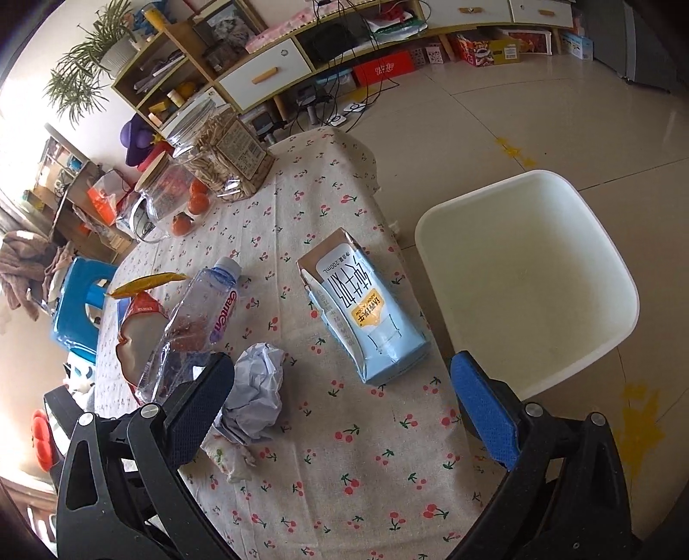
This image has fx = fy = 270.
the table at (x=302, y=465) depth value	175 millimeters.
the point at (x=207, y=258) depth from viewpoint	342 millimeters.
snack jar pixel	(x=220, y=159)
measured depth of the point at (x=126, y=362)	196 millimeters.
